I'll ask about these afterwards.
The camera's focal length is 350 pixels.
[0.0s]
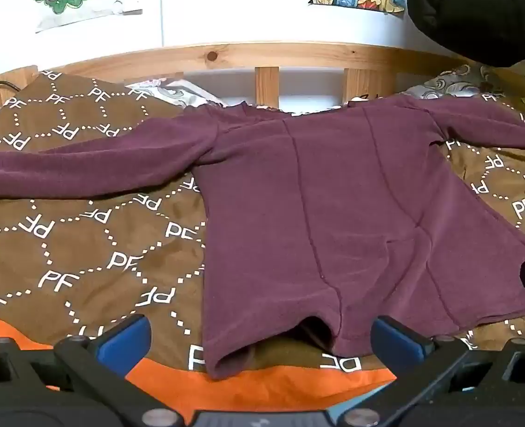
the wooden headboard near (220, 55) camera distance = 0.62 m
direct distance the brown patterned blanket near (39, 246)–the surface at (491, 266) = 0.46 m
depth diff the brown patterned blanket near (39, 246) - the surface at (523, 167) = -0.12 m
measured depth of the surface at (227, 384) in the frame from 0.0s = 0.21 m
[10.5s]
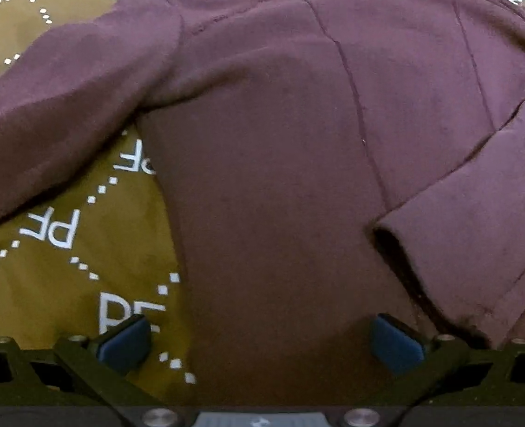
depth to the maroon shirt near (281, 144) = 0.20 m
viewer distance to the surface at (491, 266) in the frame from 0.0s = 0.30 m
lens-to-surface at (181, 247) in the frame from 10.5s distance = 0.17 m
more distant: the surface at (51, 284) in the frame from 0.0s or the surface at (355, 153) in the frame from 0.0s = the surface at (355, 153) in the frame from 0.0s
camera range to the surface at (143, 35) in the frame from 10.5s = 0.22 m
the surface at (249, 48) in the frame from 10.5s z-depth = 0.22 m
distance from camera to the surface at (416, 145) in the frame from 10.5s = 0.20 m
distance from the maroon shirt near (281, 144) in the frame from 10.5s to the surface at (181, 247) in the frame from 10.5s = 0.08 m
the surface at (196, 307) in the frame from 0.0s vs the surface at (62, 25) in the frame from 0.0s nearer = the surface at (196, 307) in the frame from 0.0s
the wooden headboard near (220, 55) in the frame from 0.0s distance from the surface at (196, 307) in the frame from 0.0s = 0.52 m
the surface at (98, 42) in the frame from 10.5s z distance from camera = 0.21 m
